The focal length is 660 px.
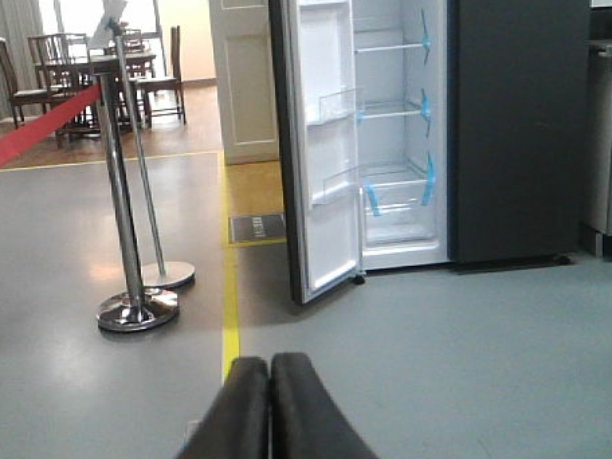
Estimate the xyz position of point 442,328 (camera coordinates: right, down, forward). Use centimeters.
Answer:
(43.5, 31.6, 216.8)

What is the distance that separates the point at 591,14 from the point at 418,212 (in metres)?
1.002

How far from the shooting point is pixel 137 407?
6.020 ft

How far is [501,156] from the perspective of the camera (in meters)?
2.486

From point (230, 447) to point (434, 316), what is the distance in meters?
2.232

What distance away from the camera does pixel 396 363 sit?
197.9 cm

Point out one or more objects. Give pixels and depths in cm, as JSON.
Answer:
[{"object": "door", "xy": [317, 130], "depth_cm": 219.5}]

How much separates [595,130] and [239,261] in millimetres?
1511

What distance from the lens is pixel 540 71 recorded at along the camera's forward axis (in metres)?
2.400

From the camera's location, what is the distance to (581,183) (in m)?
2.566

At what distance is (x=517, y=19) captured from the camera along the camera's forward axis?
7.662 feet

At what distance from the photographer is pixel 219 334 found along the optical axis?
2231 millimetres

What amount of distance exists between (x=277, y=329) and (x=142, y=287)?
0.538 m

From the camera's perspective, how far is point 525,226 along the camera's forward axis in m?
2.585

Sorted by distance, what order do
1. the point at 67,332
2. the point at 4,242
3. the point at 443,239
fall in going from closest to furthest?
the point at 67,332 → the point at 443,239 → the point at 4,242

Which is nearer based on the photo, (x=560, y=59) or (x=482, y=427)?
(x=482, y=427)

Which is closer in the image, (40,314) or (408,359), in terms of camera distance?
(408,359)

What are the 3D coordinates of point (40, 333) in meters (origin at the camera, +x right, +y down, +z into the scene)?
(-0.953, 0.374, 2.355)
